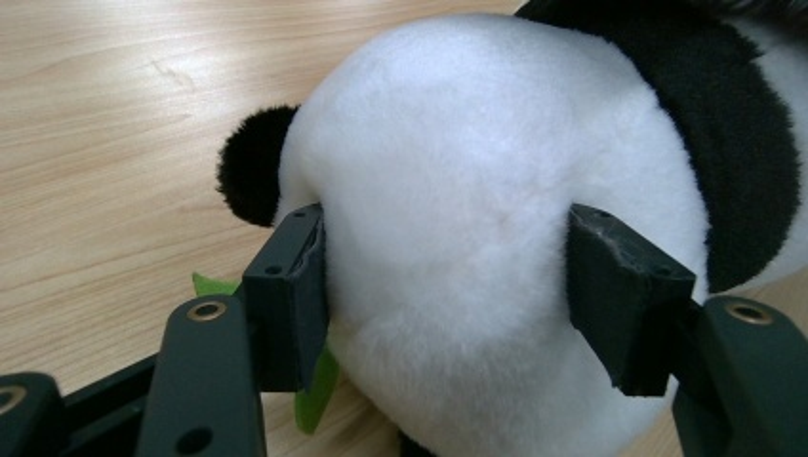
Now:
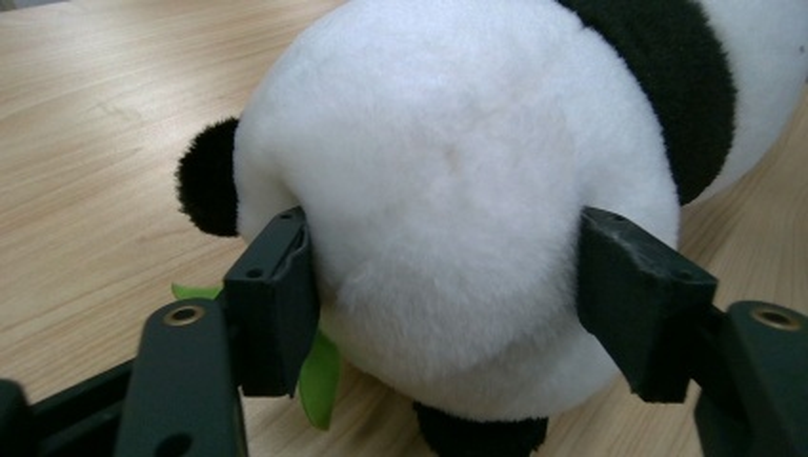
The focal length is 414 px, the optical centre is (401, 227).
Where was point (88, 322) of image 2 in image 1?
[122, 286]
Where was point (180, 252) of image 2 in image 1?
[218, 229]
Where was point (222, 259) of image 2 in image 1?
[254, 245]
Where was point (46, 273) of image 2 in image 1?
[86, 228]
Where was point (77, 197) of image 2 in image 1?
[122, 154]
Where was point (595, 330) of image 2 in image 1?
on the gripper
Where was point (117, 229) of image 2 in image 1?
[159, 195]
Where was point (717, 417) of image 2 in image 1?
on the gripper
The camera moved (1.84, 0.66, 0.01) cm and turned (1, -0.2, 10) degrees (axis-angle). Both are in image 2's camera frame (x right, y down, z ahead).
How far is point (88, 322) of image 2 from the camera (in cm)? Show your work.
Match in image 1: (122, 286)
Lens distortion: small
With the camera's turn undone = (122, 286) rotated by (-1, 0.2, -10) degrees = (138, 341)
Shift in x = 138 - 88 = 50 px
Pixels from centre = 138 - 401 = -263 px
Depth = (focal length * move right - pixels from centre * move ahead) / shift = (414 * 1.84 - (-263) * 0.01) / 50 = (761.76 - (-2.63)) / 50 = 764.39 / 50 = 15.3 cm
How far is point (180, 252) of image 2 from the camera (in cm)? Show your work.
Match in image 1: (218, 229)
Lens distortion: small
With the camera's turn undone = (218, 229) rotated by (-1, 0.2, -10) degrees = (223, 268)
Shift in x = 223 - 180 = 43 px
Pixels from centre = 223 - 401 = -178 px
Depth = (focal length * move right - pixels from centre * move ahead) / shift = (414 * 1.84 - (-178) * 0.01) / 43 = (761.76 - (-1.78)) / 43 = 763.54 / 43 = 17.8 cm
